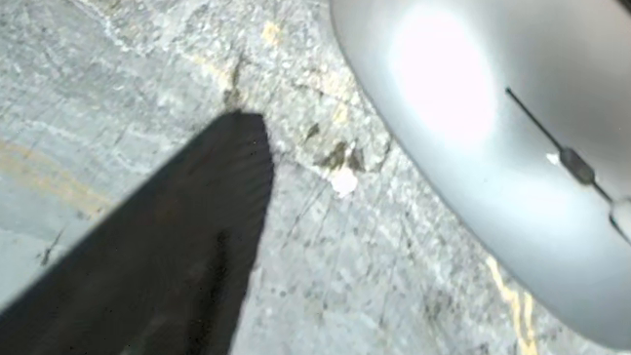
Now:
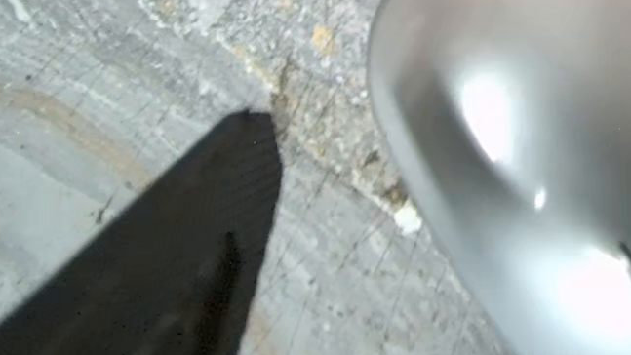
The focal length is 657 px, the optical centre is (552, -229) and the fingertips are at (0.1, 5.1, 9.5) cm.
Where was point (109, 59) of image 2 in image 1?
[72, 92]
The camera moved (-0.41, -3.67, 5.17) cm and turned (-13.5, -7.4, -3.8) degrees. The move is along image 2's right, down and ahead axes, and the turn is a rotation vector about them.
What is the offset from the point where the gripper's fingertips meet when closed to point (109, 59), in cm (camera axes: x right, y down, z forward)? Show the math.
In image 1: (72, 92)
Lens distortion: small
Corrected for the turn = (72, 92) rotated by (13.5, 7.4, 3.8) degrees = (207, -124)
Shift in y = -124 - 59 = -183 px
Pixels from centre = -124 - (-229) = 105 px
Depth = (focal length · move down - pixels from centre · move ahead) / shift = (657 · (-3.67) - 105 · 5.17) / (-183) = (-2411.19 - 542.85) / (-183) = -2954.04 / (-183) = 16.1 cm
Right of the camera ≈ -10.9 cm
Down from the camera ≈ 6.6 cm
Offset = (right, down, depth) - fingertips = (-10.9, 6.6, 16.1) - (0.1, 5.1, 9.5) = (-11.0, 1.5, 6.6) cm
Between the fingers? no
